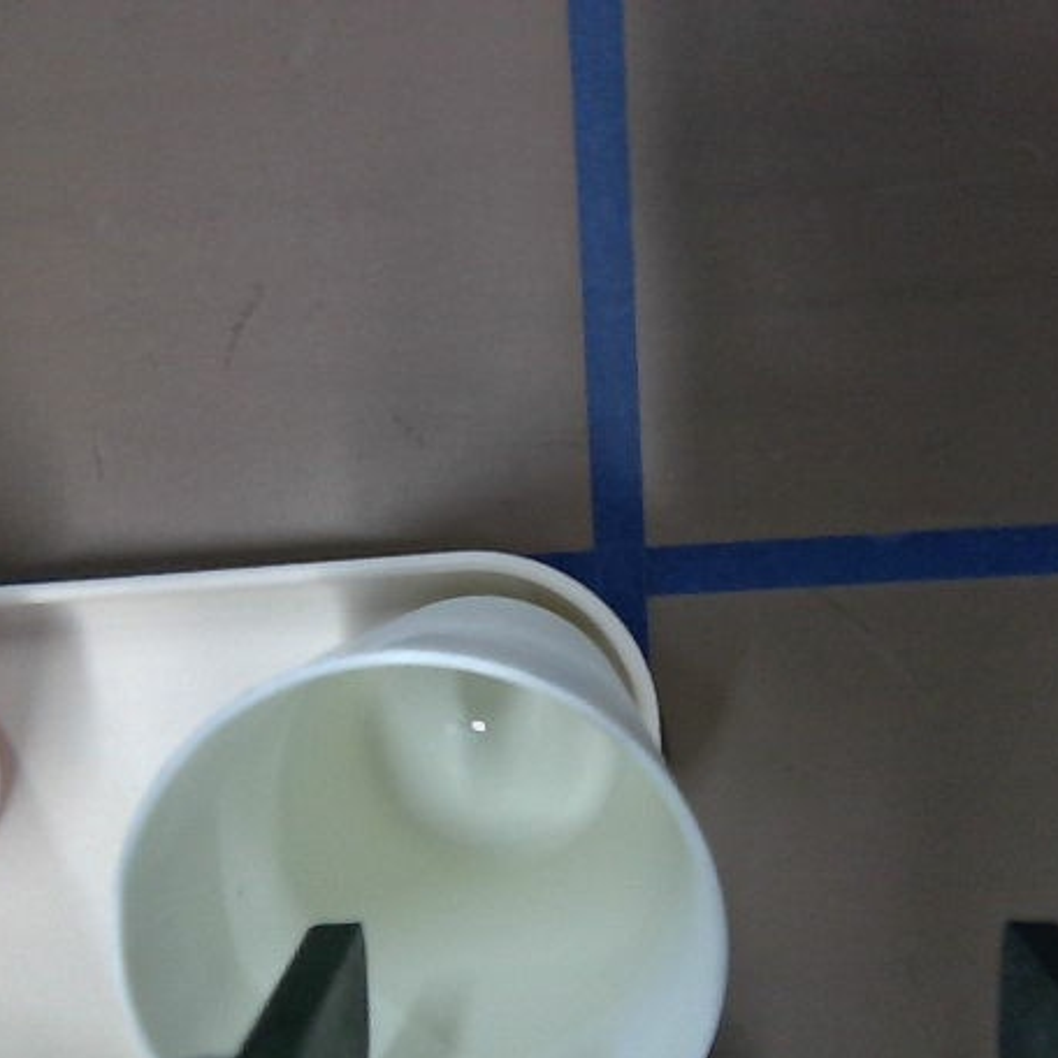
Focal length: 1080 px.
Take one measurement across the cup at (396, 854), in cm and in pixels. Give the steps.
Actual size ≈ 7.5 cm
Opposite edges: (126, 854), (708, 854)
Apparent size = 708 - 126 = 582 px
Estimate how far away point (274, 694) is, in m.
0.15
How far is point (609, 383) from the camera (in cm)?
20.4
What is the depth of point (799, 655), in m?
0.21
